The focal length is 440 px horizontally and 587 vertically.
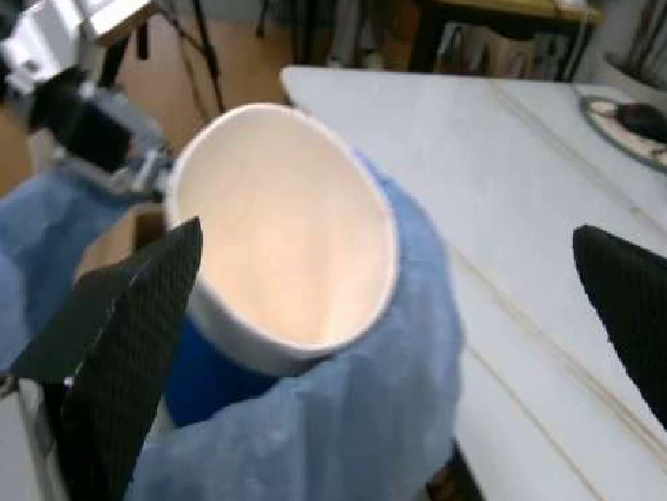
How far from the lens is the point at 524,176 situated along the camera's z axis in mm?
596

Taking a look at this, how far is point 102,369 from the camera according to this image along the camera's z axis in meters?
0.073

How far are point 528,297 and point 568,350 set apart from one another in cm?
5.3

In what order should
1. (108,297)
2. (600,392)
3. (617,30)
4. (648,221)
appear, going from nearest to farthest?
(108,297)
(600,392)
(648,221)
(617,30)

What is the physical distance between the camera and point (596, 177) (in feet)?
2.099

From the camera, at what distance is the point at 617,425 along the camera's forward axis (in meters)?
0.363

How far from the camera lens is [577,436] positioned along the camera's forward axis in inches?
13.74

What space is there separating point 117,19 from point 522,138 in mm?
581

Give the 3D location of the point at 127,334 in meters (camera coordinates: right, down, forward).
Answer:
(-0.037, 0.011, 0.080)

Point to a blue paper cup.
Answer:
(285, 240)

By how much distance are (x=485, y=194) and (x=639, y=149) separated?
39.8 centimetres

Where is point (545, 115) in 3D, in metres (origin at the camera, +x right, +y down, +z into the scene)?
(0.368, -0.176, 0.747)

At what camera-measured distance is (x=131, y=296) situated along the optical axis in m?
0.081

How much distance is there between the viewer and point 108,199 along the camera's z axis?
0.314 m

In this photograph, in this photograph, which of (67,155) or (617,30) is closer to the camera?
(67,155)

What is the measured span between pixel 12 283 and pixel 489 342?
0.356 meters

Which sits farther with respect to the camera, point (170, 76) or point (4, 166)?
point (170, 76)

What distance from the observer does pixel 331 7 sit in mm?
2172
